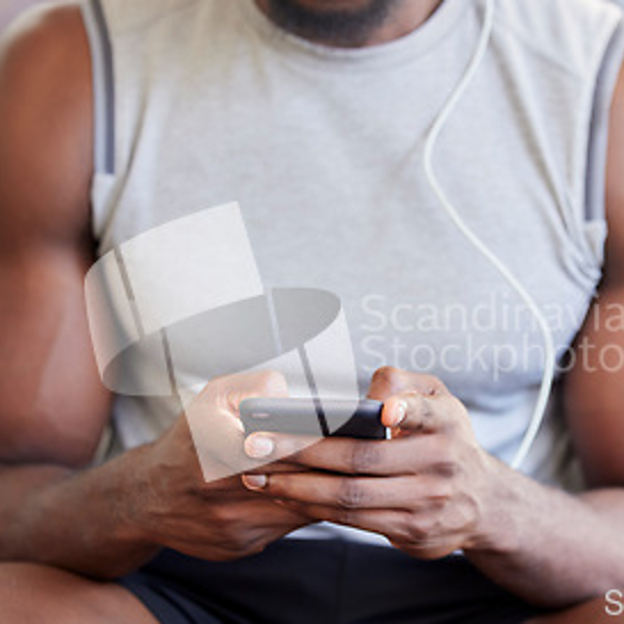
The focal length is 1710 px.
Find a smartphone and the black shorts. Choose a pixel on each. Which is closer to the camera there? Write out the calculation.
Smartphone: at (314, 417), depth ≈ 85.5 cm
Black shorts: at (323, 586), depth ≈ 103.7 cm
Comparison: 85.5 < 103.7
Answer: smartphone
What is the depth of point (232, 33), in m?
1.078
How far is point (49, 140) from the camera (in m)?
1.048
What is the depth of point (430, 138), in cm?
104.5
